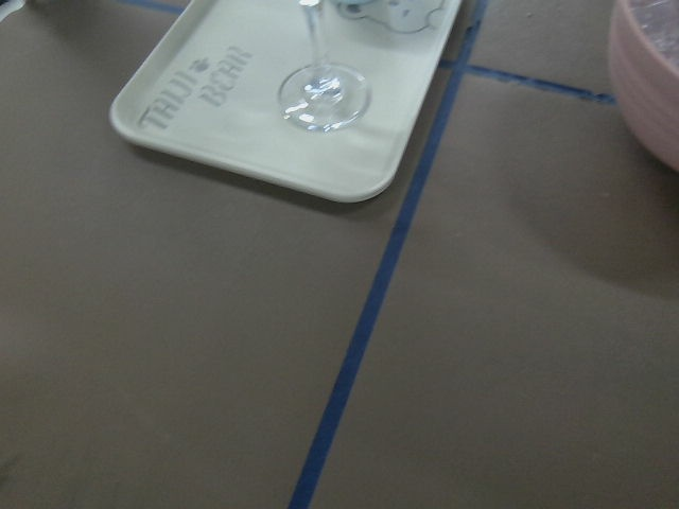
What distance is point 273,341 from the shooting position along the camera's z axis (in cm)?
28.7

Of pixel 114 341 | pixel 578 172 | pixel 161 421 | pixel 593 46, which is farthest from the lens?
pixel 593 46

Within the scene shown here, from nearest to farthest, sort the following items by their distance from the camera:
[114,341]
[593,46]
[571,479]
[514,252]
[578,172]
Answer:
[571,479]
[114,341]
[514,252]
[578,172]
[593,46]

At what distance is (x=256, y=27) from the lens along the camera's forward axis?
0.44m

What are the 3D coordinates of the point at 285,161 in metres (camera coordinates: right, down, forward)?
(-0.039, -0.069, 0.359)

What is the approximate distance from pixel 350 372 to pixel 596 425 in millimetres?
133

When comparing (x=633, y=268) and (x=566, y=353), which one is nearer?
(x=566, y=353)

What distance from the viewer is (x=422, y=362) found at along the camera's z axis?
280mm

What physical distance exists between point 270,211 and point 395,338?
12.3 cm

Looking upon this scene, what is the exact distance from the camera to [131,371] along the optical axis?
285mm

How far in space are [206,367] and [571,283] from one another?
8.81 inches

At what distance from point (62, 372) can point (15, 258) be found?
90 mm

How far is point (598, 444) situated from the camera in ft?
0.83

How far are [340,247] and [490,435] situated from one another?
0.14 metres

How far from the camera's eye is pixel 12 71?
1.386 feet

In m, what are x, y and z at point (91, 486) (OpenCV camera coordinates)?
(-0.129, 0.119, 0.254)

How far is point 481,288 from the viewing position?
30.2 cm

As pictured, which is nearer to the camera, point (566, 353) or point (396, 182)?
point (566, 353)

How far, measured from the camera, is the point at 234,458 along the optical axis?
25.6 cm

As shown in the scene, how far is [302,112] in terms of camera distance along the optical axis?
38.5 cm

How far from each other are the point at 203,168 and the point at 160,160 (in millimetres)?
34

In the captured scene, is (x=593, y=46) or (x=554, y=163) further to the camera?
(x=593, y=46)

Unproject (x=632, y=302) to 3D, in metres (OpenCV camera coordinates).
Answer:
(0.175, 0.028, 0.293)
